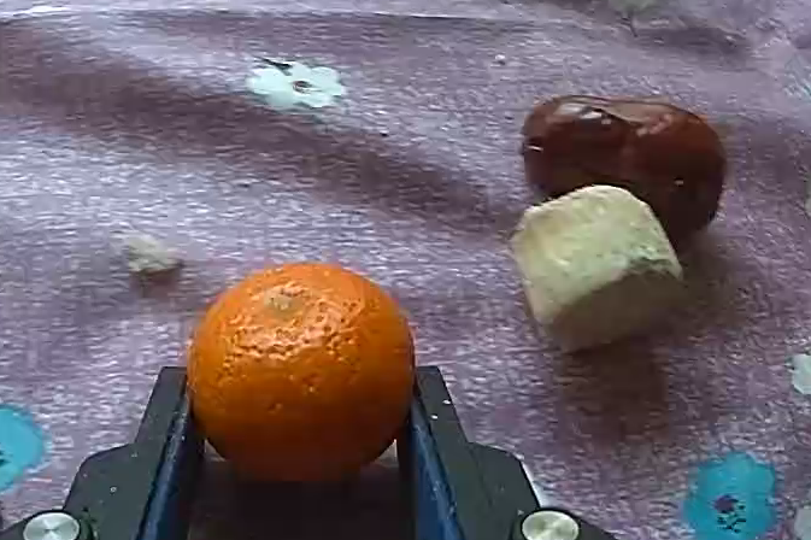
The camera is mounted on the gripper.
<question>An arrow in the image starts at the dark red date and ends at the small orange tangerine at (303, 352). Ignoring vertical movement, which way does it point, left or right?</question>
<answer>left</answer>
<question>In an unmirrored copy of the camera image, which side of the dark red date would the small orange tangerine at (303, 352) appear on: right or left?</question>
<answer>left</answer>
